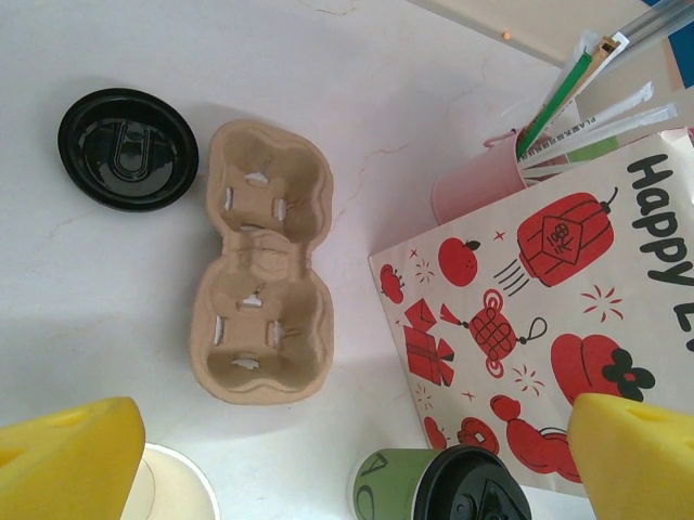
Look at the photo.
Estimate depth: the round black plastic lid located at (x=128, y=148). Report lengths in millimeters. Use a full sentence. -> From where the picture was taken, the round black plastic lid located at (x=128, y=148) is about 314 millimetres away.
distance camera the spot at (x=22, y=502)
Report lengths in millimeters. Use a full sentence. -> In camera coordinates, the spot at (x=22, y=502) has a depth of 62 millimetres.
If you measured straight from the spot at (x=293, y=315) to the round black plastic lid located at (x=128, y=148) with a ruler, what would you get, in millimeters? Use a full sentence. -> The spot at (x=293, y=315) and the round black plastic lid located at (x=128, y=148) sit about 176 millimetres from each other.
What's the length of the vector from the spot at (x=22, y=502) to the spot at (x=108, y=377), in millimeters? Use a full sentence. -> In the real scene, the spot at (x=22, y=502) and the spot at (x=108, y=377) are separated by 246 millimetres, point to point.
The spot at (x=108, y=377) and the spot at (x=254, y=340): how much farther off is the second one, in millimeters? Use a full sentence. -> The offset in depth of the spot at (x=254, y=340) relative to the spot at (x=108, y=377) is 55 millimetres.
Which is closer to the camera if you compare the spot at (x=577, y=429) and the spot at (x=249, y=180)? Use a full sentence. -> Weighing the spot at (x=577, y=429) against the spot at (x=249, y=180) for camera distance, the nearer is the spot at (x=577, y=429).
Check if the spot at (x=330, y=60) is closer to camera than the spot at (x=293, y=315). (Y/N) -> N.
